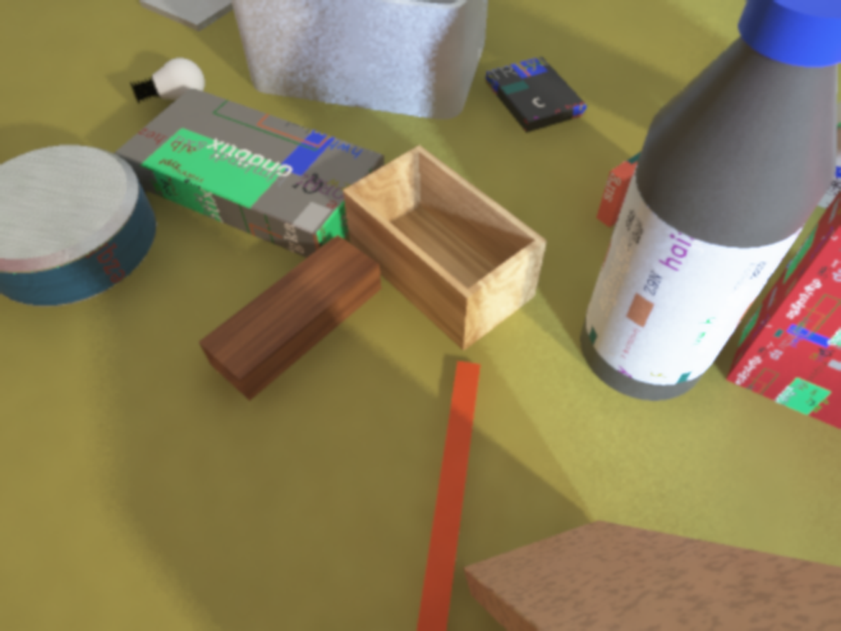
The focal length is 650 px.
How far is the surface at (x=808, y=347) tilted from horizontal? 90°
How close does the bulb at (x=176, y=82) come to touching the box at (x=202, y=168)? 1.2 cm
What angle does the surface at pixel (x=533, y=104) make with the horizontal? 0°
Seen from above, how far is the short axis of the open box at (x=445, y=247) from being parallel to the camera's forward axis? 49°
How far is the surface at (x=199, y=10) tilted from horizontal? 1°
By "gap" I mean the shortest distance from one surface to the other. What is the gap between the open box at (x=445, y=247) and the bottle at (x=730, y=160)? 2.7 cm
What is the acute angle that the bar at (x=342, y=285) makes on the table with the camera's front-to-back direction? 43°
